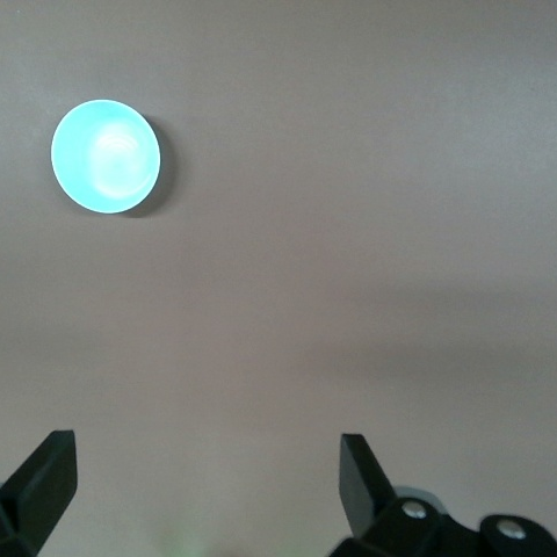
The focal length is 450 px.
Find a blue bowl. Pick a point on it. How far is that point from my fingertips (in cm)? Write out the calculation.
Where the fingertips would meet: pixel (212, 443), depth ~ 16.4 cm
Blue bowl: pixel (103, 145), depth ~ 51.5 cm
Ahead = object depth - fingertip depth = 51.5 - 16.4 = 35.1 cm
Right of the fingertips ~ -14.8 cm
Down from the fingertips ~ -21.5 cm
Straight-line distance = sqrt(ahead**2 + right**2 + down**2) = sqrt(35.1**2 + (-14.8)**2 + (-21.5)**2) = 43.7 cm
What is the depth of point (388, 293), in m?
0.546
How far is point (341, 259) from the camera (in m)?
0.539
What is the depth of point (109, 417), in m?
0.598
